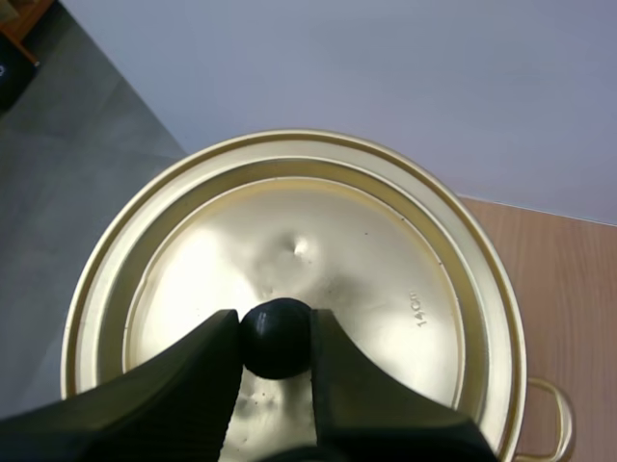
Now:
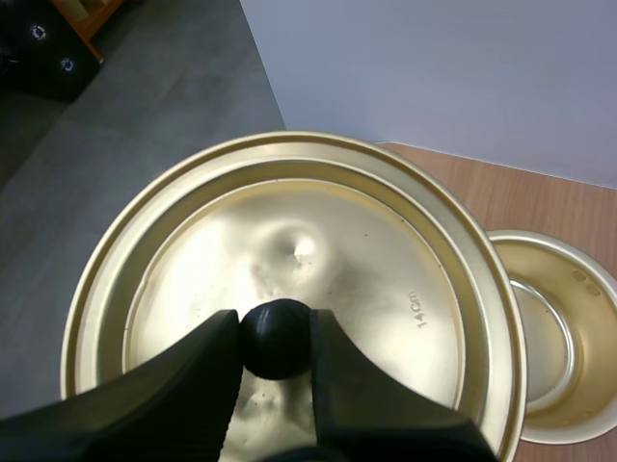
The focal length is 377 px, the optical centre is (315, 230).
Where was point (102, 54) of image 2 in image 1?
[37, 56]
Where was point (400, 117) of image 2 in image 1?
hidden
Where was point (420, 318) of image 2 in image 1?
moved
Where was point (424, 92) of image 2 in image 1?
[304, 113]
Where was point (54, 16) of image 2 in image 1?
out of view
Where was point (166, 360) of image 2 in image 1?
on the gripper
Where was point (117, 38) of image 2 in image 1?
[53, 38]
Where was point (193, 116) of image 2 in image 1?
[138, 120]
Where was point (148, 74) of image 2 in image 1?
[89, 76]
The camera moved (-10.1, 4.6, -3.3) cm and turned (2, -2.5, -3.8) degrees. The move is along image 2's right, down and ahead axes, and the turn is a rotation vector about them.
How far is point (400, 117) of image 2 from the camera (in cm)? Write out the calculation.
In image 1: hidden, so can't triangulate
Depth ~ 43.0 cm
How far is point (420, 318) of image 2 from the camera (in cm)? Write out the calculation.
In image 1: it moved, so can't triangulate
Depth ~ 13.8 cm
